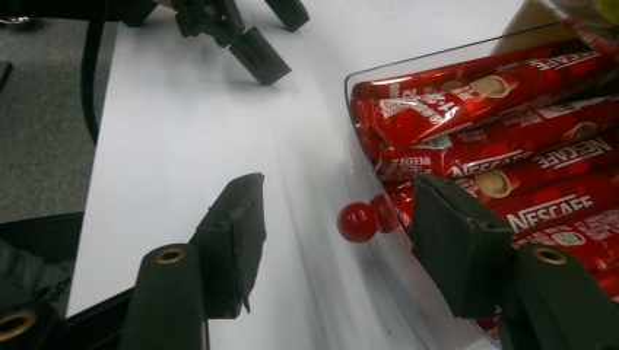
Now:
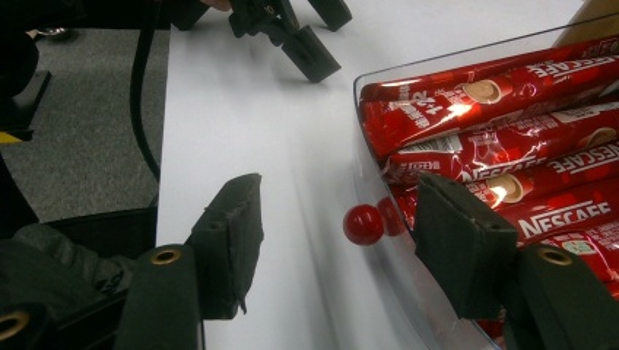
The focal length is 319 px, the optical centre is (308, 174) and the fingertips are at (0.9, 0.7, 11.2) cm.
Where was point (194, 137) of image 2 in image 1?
[135, 140]
